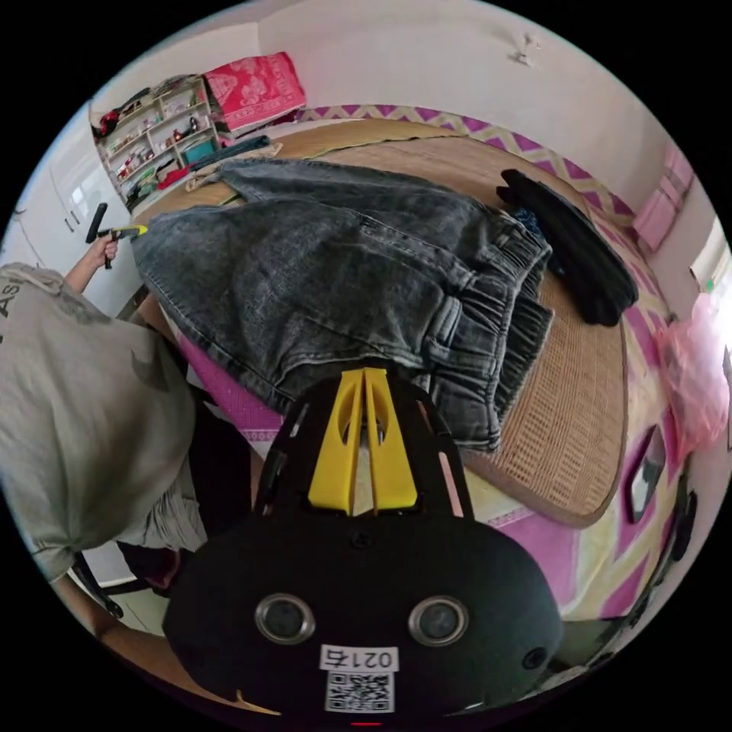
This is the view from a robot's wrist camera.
distance the surface at <515, 404> and the surface at <479, 407>
Use m. Roughly is fine.

I'd say 0.12 m.

If I'm looking through this camera, how far away is the surface at <552, 384>? Use m. Roughly is fine.

Somewhere near 0.29 m.

the depth at the surface at <219, 393>? Use m. Roughly is fine.

Somewhere near 0.29 m.

Report the depth difference of the surface at <515, 404> with respect to the surface at <479, 407>. Use m. Roughly is fine.

Something like 0.06 m.

What depth does the camera see the surface at <420, 366> at? Use m. Roughly is fine.

It's roughly 0.25 m from the lens.

Find the distance between the surface at <534, 419> and the surface at <420, 366>. Use m. Roughly is fine.

0.21 m or so.

If you stretched a string from the surface at <219, 393> straight to the surface at <413, 290>, how long would it be? Use m. Roughly is fine.

Estimated: 0.33 m.

